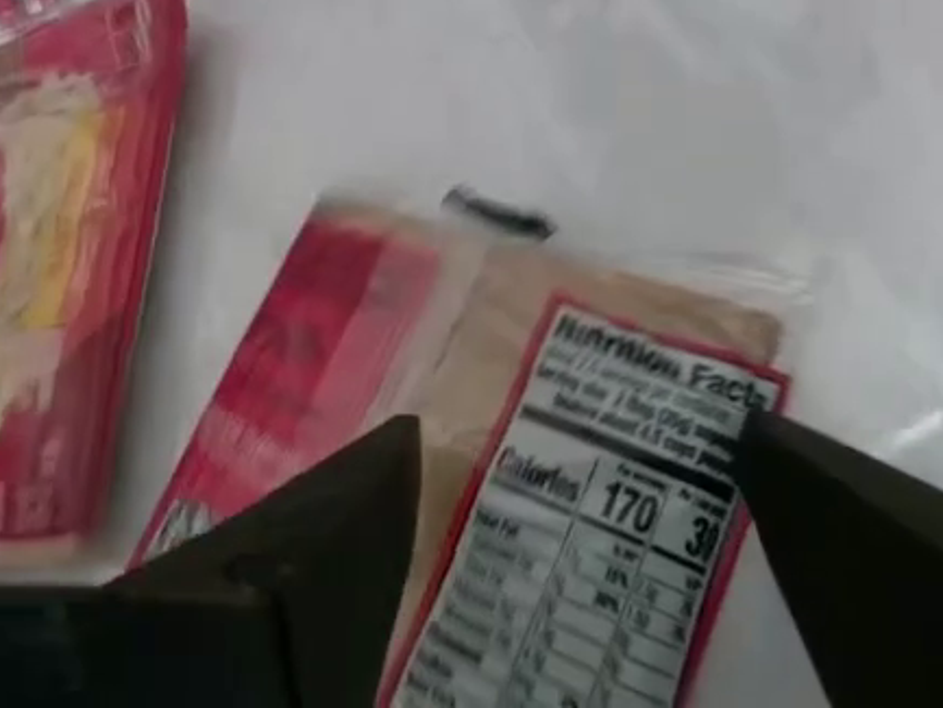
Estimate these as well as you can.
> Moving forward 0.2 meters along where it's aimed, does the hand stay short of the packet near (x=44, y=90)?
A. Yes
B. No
B
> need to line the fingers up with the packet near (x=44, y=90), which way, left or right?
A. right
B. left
B
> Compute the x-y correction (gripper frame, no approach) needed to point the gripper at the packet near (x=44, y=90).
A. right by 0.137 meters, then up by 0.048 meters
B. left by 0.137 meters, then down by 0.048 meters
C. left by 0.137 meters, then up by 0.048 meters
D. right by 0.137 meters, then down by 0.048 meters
C
